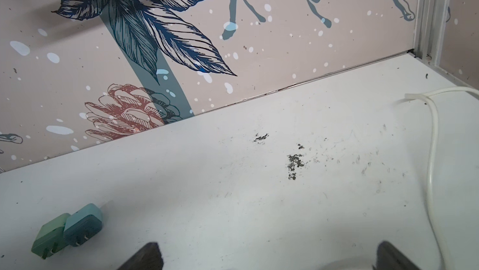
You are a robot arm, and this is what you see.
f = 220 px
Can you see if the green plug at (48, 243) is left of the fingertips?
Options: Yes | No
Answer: Yes
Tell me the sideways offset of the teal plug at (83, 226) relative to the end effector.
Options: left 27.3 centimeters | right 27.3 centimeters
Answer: left 27.3 centimeters
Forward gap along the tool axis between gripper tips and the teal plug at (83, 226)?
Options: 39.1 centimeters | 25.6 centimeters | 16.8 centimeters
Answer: 16.8 centimeters
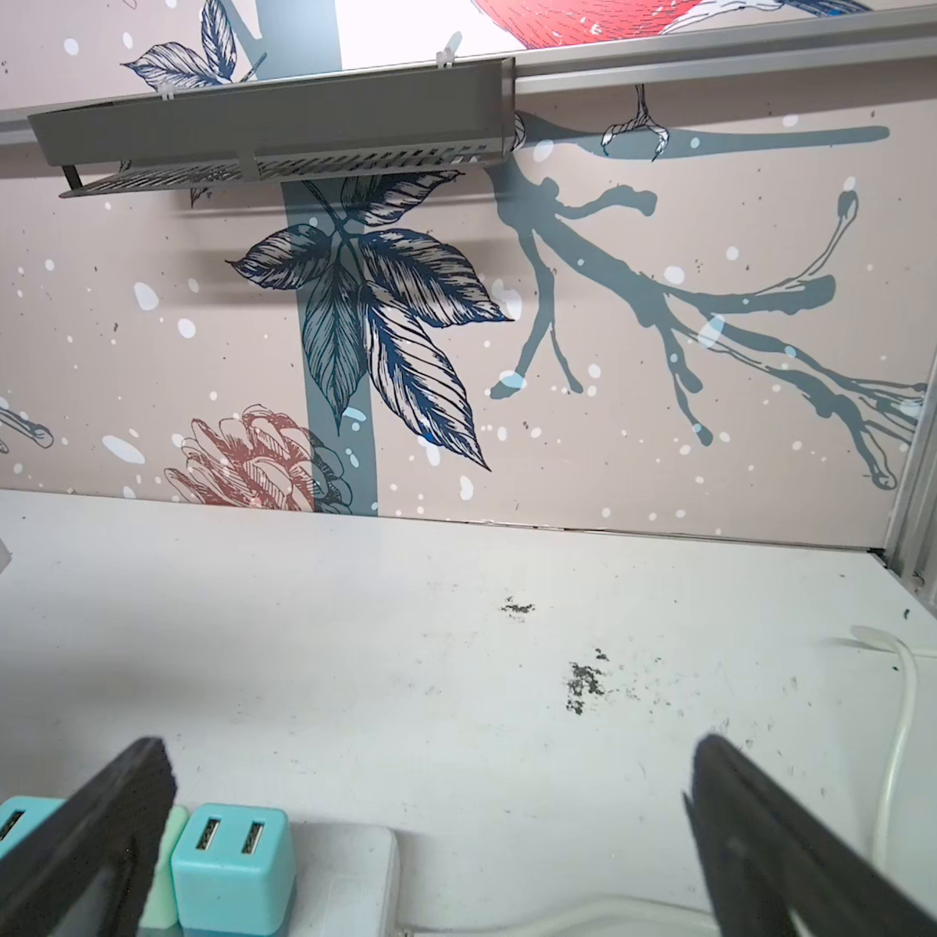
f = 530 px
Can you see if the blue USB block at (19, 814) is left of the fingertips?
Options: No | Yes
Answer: Yes
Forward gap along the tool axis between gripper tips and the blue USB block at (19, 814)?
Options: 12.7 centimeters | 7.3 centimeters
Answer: 7.3 centimeters
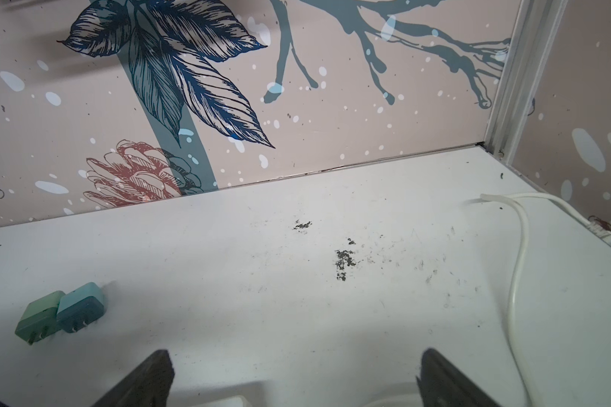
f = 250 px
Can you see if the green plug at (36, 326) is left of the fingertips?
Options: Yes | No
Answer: Yes
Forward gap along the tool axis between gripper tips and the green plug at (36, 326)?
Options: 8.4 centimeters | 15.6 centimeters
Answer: 15.6 centimeters
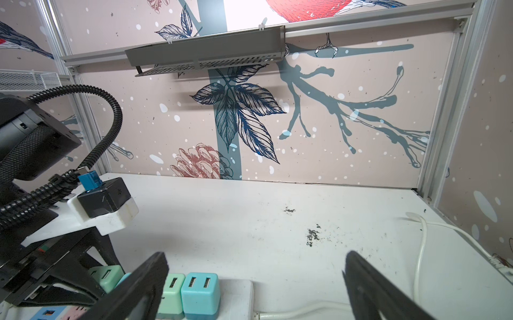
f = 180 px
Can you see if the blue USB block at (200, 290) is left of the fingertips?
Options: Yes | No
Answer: Yes
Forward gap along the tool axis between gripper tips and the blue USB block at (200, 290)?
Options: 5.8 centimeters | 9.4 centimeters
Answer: 5.8 centimeters
